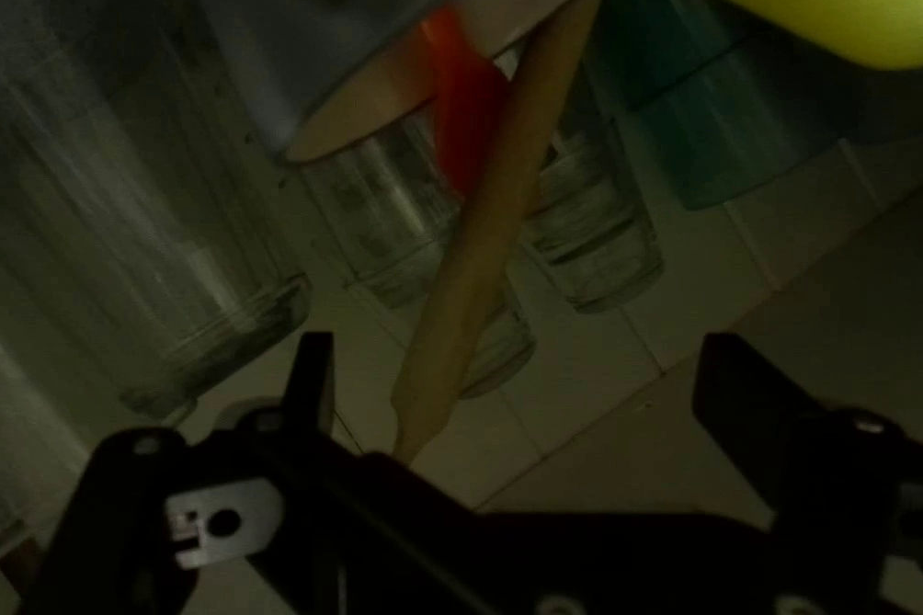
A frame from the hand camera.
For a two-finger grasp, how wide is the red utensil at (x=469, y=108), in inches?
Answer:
0.8 in
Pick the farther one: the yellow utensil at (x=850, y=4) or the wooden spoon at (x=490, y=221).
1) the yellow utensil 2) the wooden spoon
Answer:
2
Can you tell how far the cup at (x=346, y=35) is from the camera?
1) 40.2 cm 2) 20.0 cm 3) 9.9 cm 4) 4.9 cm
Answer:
3
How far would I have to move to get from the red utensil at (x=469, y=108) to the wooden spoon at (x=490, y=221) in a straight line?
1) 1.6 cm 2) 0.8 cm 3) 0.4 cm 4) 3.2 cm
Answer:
4
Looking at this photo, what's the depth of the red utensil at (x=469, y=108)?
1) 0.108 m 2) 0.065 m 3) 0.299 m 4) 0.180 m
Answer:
4
